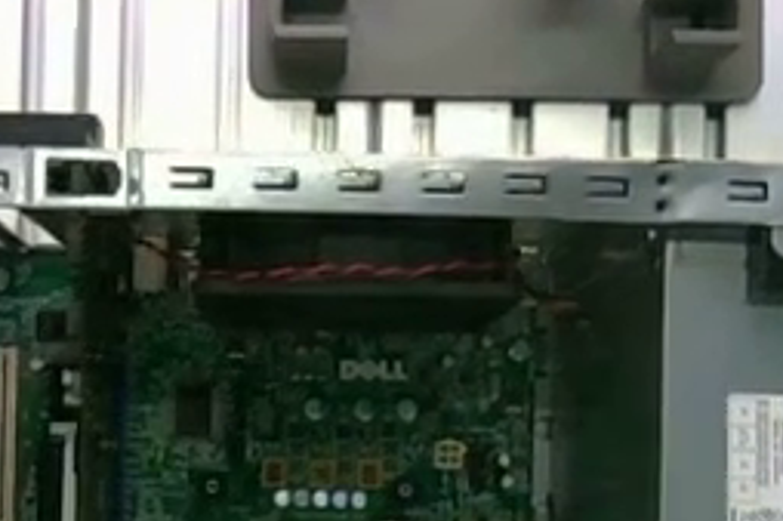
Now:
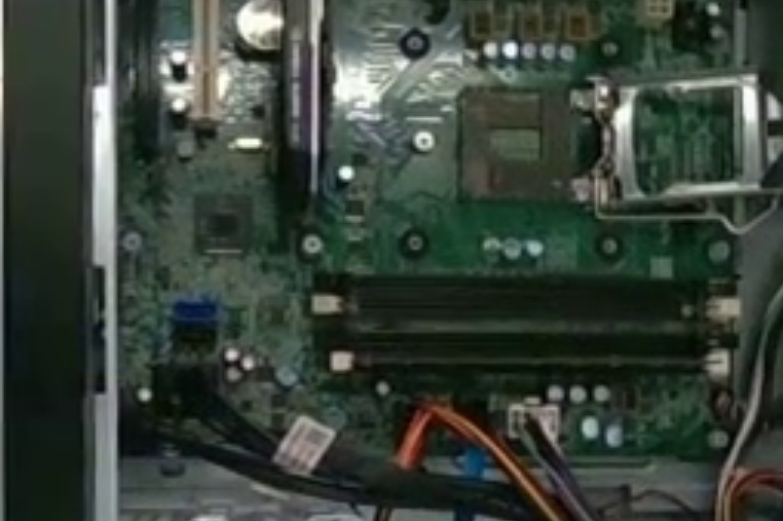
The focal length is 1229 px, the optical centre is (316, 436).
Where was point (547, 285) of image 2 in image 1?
out of view
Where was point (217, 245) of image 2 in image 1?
out of view
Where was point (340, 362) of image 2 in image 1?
out of view
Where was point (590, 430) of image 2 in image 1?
out of view
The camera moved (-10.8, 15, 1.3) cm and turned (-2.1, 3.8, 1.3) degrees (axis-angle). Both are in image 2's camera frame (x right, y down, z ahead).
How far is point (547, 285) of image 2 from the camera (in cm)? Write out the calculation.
Same point in image 1: out of view, so can't triangulate
Depth ≈ 45.9 cm
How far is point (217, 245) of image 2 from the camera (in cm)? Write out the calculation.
Same point in image 1: out of view, so can't triangulate
Depth ≈ 45.2 cm
